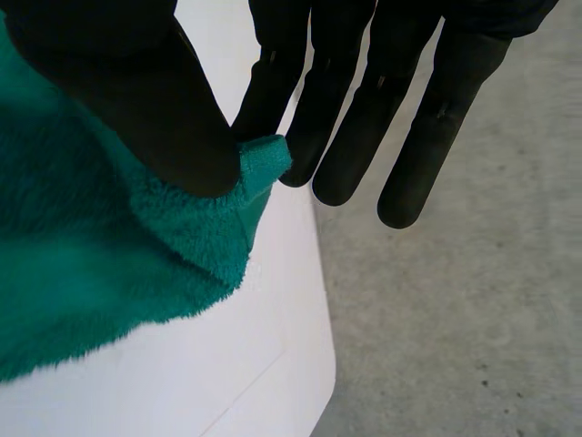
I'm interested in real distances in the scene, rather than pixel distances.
Measured point to point, the point at (523,306) and the point at (485,378) are 113 millimeters apart.
Depth comparison of the point at (566,377) and the point at (216,41): the farther is the point at (566,377).
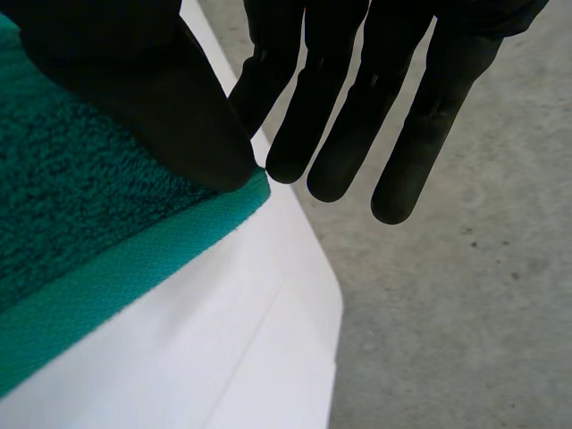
Measured point to point, the point at (314,324) and the point at (485,397) are 377 millimeters apart.
Depth comparison of the point at (180,405) and the point at (314,324): the farther is the point at (314,324).
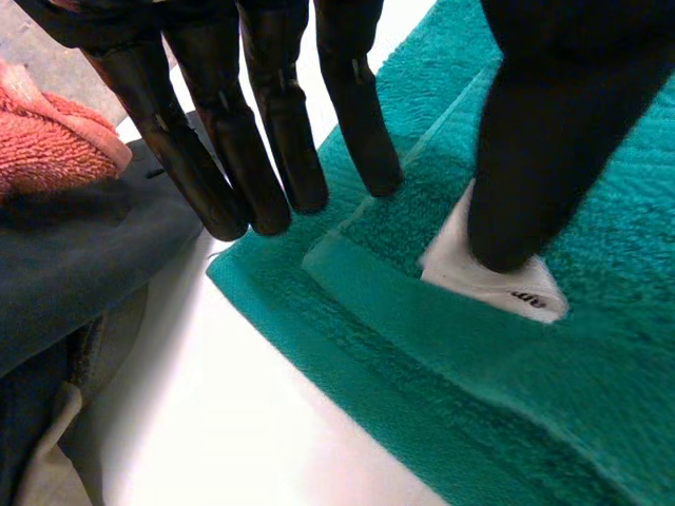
Measured point to point, the point at (638,205) and the point at (423,341) are 71 millimeters apart.
Depth comparison of the point at (47,134) and the point at (423,341): the farther is the point at (47,134).
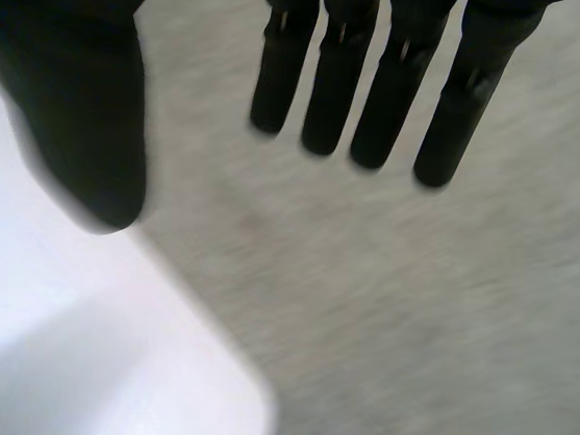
Measured point to point, the point at (186,355) and the point at (241,85) are 385 millimeters apart.
